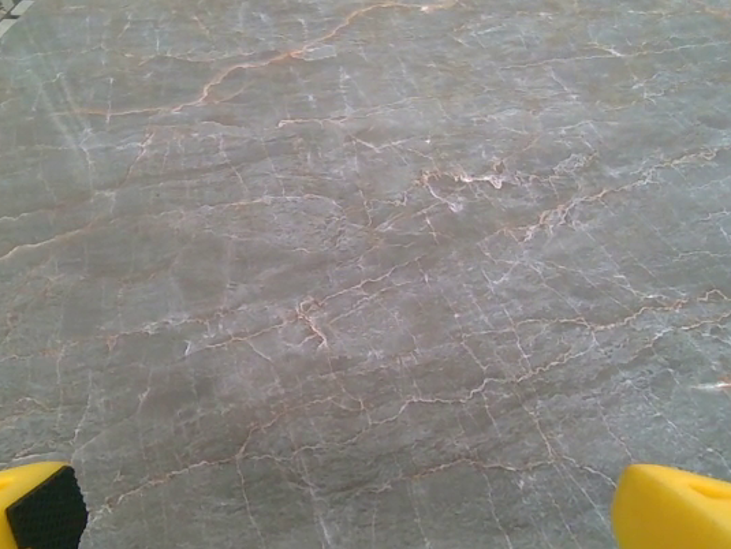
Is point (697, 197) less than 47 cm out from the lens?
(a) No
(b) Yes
(b) Yes
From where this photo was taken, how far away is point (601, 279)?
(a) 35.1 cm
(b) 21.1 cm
(b) 21.1 cm
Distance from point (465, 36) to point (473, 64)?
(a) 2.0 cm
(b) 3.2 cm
(b) 3.2 cm
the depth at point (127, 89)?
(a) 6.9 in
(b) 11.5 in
(b) 11.5 in
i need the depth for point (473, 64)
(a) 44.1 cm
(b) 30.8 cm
(b) 30.8 cm
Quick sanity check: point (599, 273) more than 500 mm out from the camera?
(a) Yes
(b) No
(b) No
